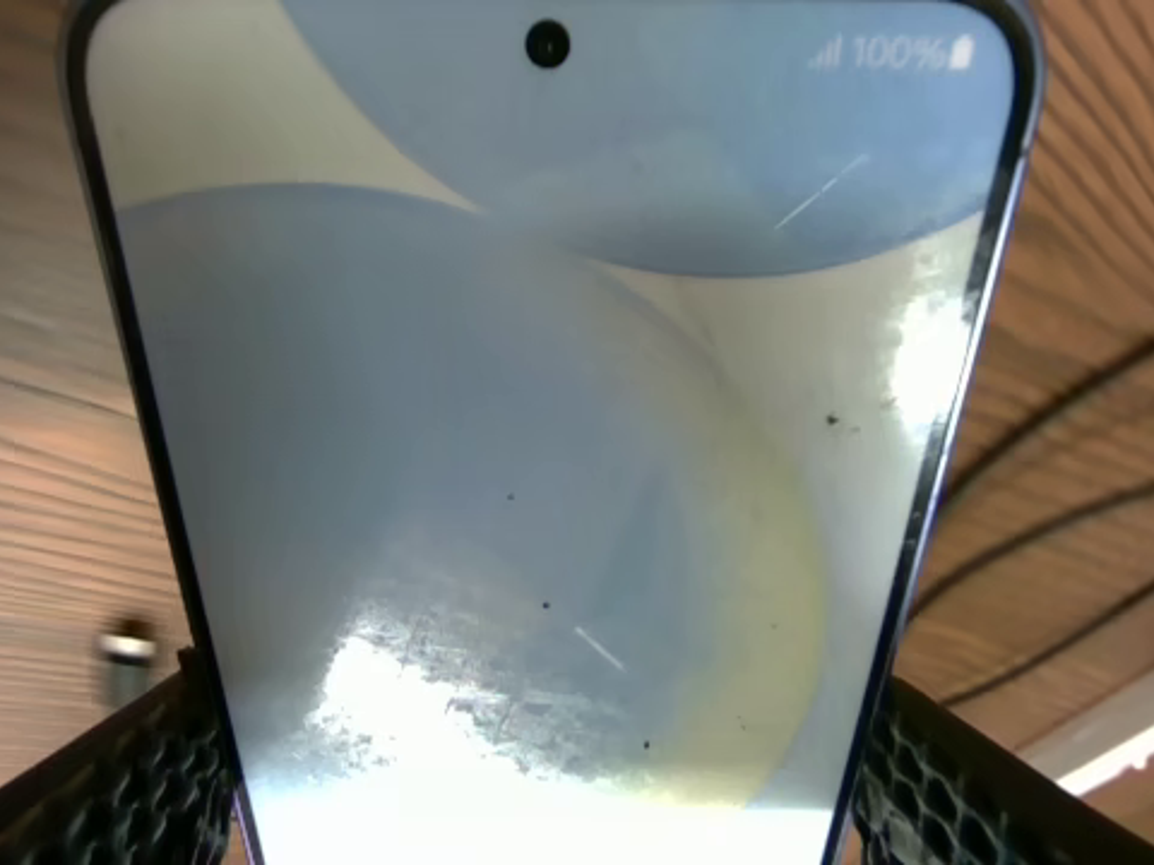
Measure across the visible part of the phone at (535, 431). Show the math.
Actual span ≈ 7.4 cm
Edge pixels: (145, 431), (950, 431)
Span in the image = 950 - 145 = 805 px
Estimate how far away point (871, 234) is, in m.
0.063
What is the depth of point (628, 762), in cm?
9.0
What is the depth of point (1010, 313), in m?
0.188
